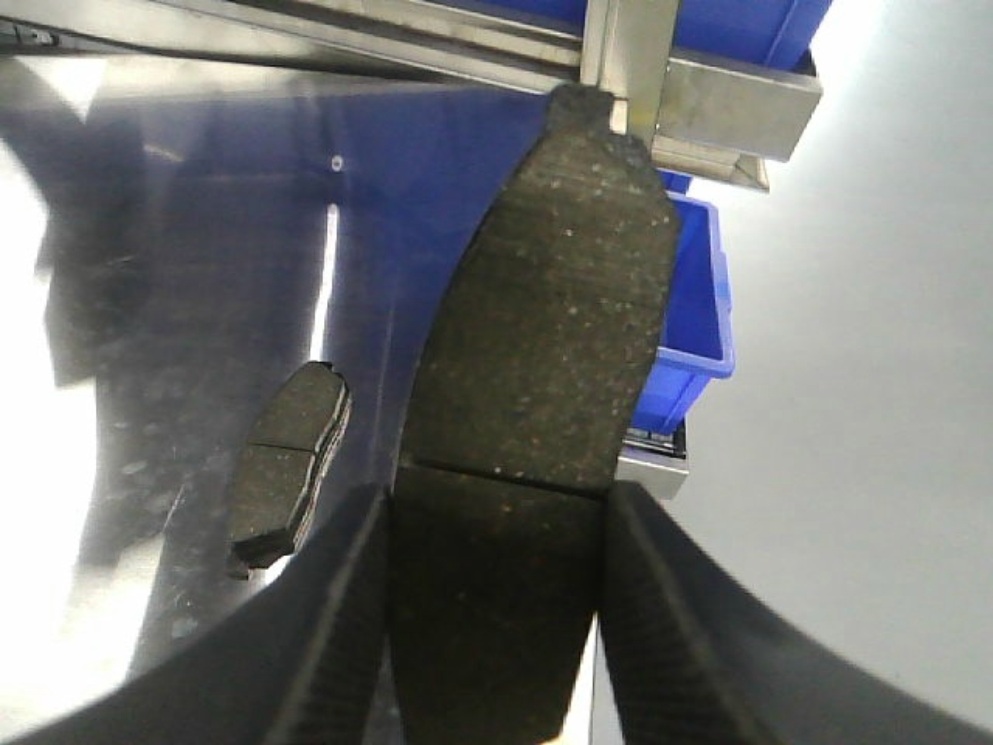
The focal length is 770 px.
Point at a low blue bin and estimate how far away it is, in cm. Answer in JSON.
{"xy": [698, 283], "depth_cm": 118.1}
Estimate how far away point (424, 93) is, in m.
0.590
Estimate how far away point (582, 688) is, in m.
0.314
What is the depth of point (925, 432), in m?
1.477
